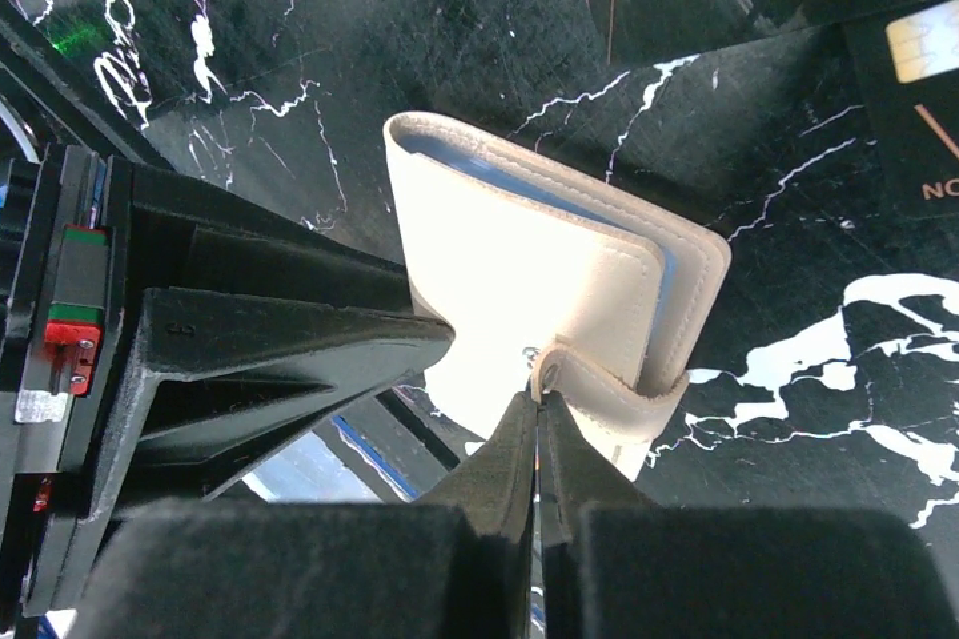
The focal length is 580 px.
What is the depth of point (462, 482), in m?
0.085
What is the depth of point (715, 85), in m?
0.095
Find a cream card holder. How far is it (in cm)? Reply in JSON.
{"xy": [566, 273], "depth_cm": 13.2}
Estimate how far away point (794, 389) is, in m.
0.128
